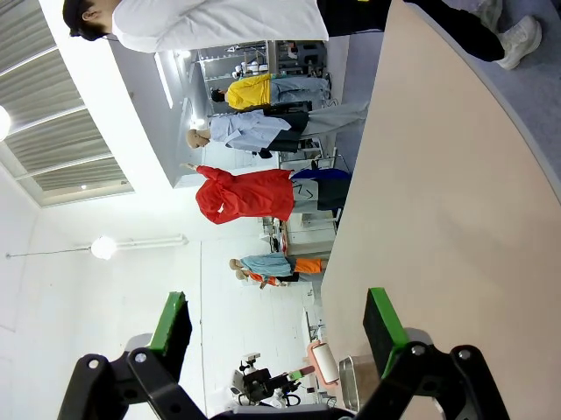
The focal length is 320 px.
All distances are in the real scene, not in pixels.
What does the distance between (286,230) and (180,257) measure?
2.129 metres

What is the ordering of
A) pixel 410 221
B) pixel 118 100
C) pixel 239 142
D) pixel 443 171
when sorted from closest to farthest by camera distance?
1. pixel 443 171
2. pixel 410 221
3. pixel 239 142
4. pixel 118 100

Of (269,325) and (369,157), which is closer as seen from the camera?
(369,157)

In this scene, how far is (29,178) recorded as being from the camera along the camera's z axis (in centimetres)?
397.2

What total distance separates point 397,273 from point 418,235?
106mm

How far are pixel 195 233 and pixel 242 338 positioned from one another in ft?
7.036

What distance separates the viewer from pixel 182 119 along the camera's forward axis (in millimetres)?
4505

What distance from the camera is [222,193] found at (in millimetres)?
2836

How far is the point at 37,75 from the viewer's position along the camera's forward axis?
8.811 ft

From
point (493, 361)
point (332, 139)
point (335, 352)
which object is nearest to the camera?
point (493, 361)

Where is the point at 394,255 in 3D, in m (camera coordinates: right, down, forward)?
(0.178, 0.064, 0.476)

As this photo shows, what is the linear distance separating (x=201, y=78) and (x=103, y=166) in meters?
2.237

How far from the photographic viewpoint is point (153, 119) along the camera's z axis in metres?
3.502

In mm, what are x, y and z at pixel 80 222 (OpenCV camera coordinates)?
(-3614, 149, 4891)

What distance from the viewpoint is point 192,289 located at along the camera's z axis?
5512 millimetres

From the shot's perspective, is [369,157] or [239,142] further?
[239,142]

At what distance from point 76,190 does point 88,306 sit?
2.113 meters

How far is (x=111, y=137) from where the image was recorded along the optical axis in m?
3.266

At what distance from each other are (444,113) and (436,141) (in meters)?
0.036

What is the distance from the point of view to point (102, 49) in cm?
231.0

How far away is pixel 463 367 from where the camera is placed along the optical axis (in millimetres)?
81

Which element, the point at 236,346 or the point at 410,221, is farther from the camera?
the point at 236,346

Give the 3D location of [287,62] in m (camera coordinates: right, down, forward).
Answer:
(0.077, -2.235, 4.298)
